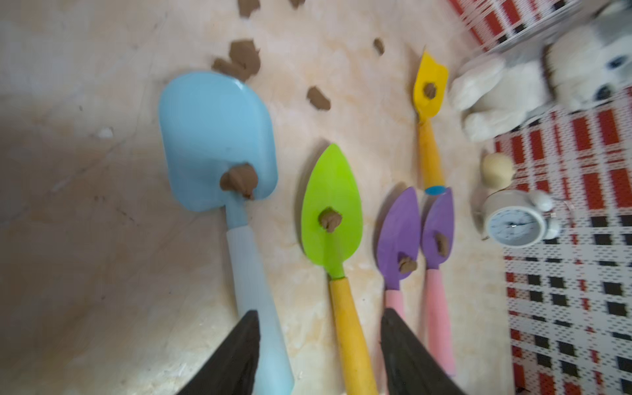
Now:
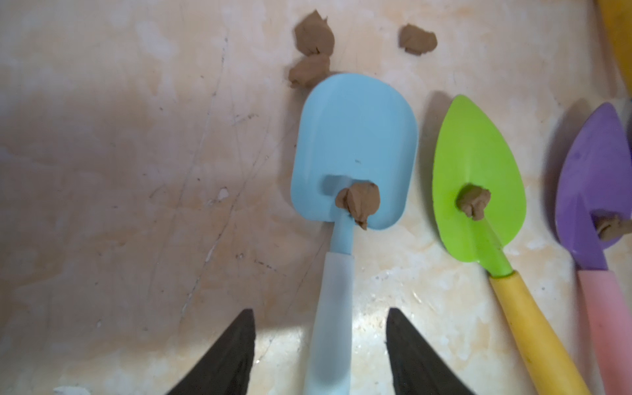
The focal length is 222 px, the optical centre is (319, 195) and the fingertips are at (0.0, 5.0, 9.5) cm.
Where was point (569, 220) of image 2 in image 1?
[386, 253]
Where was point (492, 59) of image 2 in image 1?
[361, 136]
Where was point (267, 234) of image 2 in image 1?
[142, 188]
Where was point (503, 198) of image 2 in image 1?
[349, 226]
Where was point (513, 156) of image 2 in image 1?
[360, 200]
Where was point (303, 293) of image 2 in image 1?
[163, 255]
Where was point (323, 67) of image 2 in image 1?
[243, 77]
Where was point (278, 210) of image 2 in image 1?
[163, 171]
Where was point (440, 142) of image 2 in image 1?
[315, 170]
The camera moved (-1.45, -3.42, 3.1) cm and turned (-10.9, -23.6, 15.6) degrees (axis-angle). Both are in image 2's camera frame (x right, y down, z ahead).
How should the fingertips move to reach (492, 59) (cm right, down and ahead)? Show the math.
Same point in image 1: (361, 136)
Lens distortion: small
Corrected for the turn = (361, 136) rotated by (10.9, 23.6, -15.6) degrees = (447, 46)
Disparity in x = 447 − 492 = -45 px
Pixels from centre = 447 − 319 = 128 px
Depth = (focal length × move right − pixels from centre × move ahead) ÷ disparity = (222 × (-1.45) − 128 × 3.1) ÷ (-45) = (-321.9 − 396.8) ÷ (-45) = -718.7 ÷ (-45) = 16.0 cm
Right of the camera ≈ 12.5 cm
Down from the camera ≈ -9.2 cm
Offset = (right, down, depth) − fingertips = (12.5, -9.2, 16.0) − (0.0, 5.0, 9.5) = (12.5, -14.2, 6.5) cm
Between the fingers? no
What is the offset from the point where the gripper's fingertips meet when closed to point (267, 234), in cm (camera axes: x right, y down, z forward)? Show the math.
Same point in image 1: (142, 188)
Lens distortion: small
Corrected for the turn = (142, 188) rotated by (10.9, 23.6, -15.6) degrees = (257, 179)
Disparity in y = 179 − 234 = -55 px
Pixels from centre = 179 − 195 = -16 px
Depth = (focal length × move down − pixels from centre × move ahead) ÷ disparity = (222 × (-3.42) − (-16) × 3.1) ÷ (-55) = (-759.24 − (-49.6)) ÷ (-55) = -709.64 ÷ (-55) = 12.9 cm
Right of the camera ≈ -3.0 cm
Down from the camera ≈ 2.1 cm
Offset = (right, down, depth) − fingertips = (-3.0, 2.1, 12.9) − (0.0, 5.0, 9.5) = (-3.0, -2.9, 3.4) cm
Between the fingers? no
